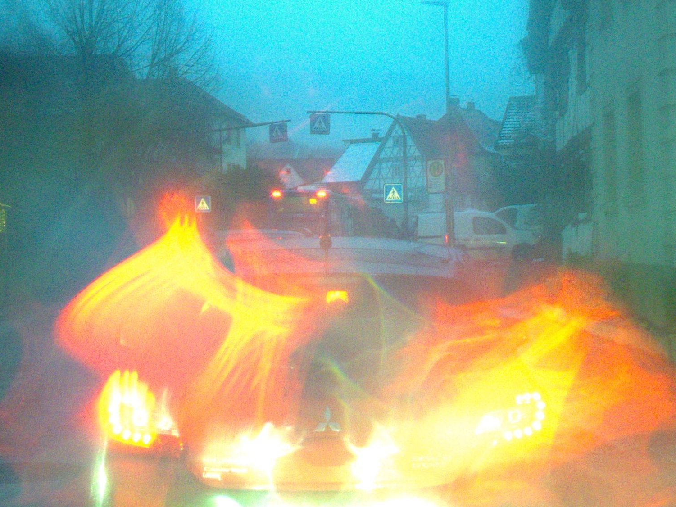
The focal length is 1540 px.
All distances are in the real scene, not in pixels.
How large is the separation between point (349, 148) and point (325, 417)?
58458mm

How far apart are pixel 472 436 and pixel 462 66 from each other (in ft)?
95.7

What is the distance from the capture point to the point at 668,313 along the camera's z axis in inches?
701

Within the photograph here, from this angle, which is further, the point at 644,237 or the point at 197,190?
the point at 197,190

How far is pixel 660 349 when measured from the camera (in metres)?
16.1

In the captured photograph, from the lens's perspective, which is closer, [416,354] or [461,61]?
[416,354]

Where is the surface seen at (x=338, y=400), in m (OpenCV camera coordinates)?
(0.00, 0.46, 4.88)

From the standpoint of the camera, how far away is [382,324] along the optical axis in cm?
503

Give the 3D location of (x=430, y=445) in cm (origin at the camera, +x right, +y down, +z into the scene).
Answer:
(29, 60, 489)

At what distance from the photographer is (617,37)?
22057 millimetres

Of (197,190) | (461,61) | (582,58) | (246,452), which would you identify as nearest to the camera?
(246,452)

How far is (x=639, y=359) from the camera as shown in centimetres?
1699

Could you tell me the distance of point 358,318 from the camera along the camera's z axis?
5.07 m

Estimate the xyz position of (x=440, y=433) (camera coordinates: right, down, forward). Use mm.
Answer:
(328, 571, 4919)

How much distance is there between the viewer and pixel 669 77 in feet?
57.1

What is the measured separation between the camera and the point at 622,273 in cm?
1994

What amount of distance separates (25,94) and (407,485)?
111 ft

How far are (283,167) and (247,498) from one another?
67903mm

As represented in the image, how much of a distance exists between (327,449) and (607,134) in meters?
19.3

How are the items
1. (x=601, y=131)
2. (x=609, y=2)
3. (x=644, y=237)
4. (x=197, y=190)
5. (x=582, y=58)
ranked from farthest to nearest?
(x=197, y=190) → (x=582, y=58) → (x=601, y=131) → (x=609, y=2) → (x=644, y=237)

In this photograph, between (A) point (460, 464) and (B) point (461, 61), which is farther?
(B) point (461, 61)

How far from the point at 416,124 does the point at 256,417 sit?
5855cm

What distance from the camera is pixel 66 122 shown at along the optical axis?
147 ft
